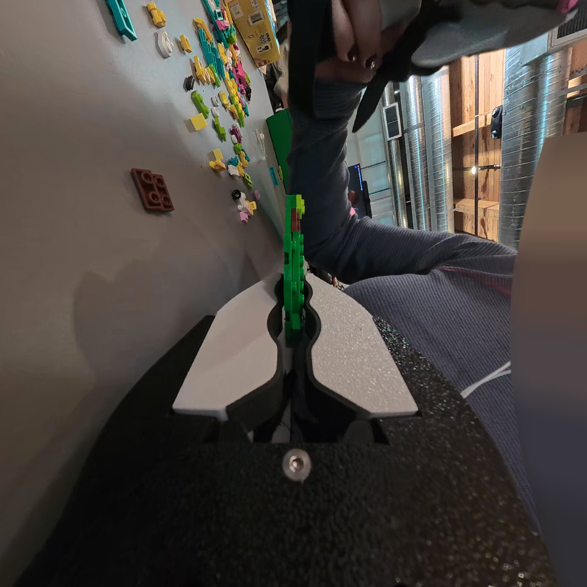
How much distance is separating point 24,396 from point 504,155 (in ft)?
11.001

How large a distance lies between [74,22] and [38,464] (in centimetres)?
14.4

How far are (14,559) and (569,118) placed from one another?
4001mm

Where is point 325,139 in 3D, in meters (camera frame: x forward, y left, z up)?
(0.260, -0.033, 0.163)

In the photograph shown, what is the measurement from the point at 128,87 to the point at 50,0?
0.099 feet

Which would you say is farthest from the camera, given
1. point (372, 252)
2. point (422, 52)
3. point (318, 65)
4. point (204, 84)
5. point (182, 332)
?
point (372, 252)

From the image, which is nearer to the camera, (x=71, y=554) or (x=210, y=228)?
(x=71, y=554)

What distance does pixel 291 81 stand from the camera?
0.179 m

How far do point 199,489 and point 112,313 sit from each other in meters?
0.060

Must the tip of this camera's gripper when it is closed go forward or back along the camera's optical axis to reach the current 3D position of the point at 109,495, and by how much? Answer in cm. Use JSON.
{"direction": "back", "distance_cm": 9.6}

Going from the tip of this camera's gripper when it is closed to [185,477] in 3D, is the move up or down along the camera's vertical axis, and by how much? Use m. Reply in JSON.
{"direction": "down", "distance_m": 0.045}

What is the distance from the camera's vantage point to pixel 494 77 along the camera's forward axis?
10.006 ft

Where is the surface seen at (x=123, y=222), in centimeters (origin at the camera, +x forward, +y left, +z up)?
(9.2, 6.3, 2.6)

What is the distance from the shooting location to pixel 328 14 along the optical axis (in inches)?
6.08

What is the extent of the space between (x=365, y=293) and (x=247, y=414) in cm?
29.1

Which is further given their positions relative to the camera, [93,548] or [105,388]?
[105,388]

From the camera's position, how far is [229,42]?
299 millimetres

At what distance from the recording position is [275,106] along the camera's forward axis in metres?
1.835

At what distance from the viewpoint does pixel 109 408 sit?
71 mm

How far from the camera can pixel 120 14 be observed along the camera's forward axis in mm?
110

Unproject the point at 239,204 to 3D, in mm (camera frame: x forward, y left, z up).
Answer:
(229, 50, 82)

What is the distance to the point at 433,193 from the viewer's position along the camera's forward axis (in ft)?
14.362

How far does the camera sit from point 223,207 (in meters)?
0.188

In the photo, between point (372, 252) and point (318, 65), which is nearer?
point (318, 65)

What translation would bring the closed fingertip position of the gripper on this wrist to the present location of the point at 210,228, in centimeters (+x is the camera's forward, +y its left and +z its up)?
(1.5, 5.4, 3.3)

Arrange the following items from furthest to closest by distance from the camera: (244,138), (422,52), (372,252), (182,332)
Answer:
(372,252)
(244,138)
(422,52)
(182,332)

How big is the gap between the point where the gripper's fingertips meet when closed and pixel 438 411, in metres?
0.097
